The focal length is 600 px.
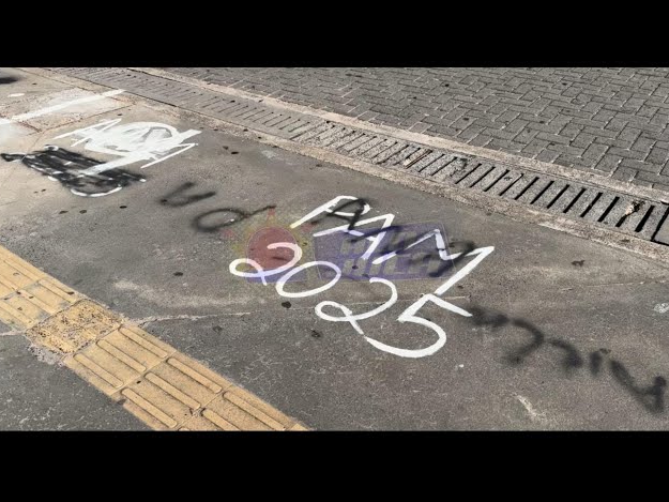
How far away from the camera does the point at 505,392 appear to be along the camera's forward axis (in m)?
3.27

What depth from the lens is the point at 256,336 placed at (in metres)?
3.72

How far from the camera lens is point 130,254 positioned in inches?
179

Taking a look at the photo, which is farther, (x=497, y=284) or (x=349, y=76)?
(x=349, y=76)

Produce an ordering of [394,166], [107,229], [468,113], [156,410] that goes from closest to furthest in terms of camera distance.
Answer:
1. [156,410]
2. [107,229]
3. [394,166]
4. [468,113]

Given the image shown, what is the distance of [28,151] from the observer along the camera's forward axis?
20.5 ft

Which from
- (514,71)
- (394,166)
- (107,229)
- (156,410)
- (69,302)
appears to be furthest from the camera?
(514,71)

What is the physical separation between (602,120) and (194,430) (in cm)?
554

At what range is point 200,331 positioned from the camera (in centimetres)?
378

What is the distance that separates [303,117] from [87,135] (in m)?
2.41

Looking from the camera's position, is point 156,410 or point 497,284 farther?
point 497,284

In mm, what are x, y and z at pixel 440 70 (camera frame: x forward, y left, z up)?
(8406, -1487, 2539)

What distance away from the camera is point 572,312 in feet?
12.6

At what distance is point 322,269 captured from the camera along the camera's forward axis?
4325 mm

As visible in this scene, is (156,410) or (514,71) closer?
(156,410)

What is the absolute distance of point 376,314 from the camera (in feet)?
12.7

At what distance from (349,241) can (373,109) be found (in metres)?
2.95

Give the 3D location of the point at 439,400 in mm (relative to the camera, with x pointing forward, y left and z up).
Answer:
(3236, -566, -808)

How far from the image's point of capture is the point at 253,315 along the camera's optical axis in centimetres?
390

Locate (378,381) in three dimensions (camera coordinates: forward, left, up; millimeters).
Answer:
(3371, -247, -734)

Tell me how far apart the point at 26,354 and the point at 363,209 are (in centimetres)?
274

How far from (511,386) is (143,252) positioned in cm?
284

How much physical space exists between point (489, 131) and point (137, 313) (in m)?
4.21
